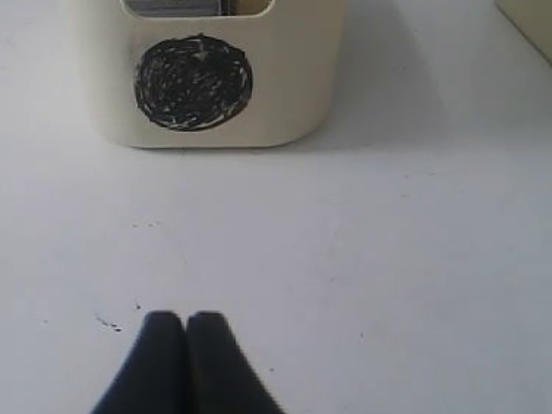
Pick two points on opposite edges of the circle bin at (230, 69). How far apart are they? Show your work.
Real size ≈ 15.5 cm
Opposite edges: (62, 0), (346, 0)
Size in the image = 346 - 62 = 284 px
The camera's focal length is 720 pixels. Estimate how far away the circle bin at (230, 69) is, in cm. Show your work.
Distance from the camera = focal length * real size / size in the image = 720 * 15.5 / 284 = 39.3 cm
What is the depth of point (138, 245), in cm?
37.4
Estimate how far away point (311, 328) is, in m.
0.323
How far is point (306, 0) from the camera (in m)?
0.376
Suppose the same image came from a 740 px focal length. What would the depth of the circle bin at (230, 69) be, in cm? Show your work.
Distance from the camera = focal length * real size / size in the image = 740 * 15.5 / 284 = 40.4 cm
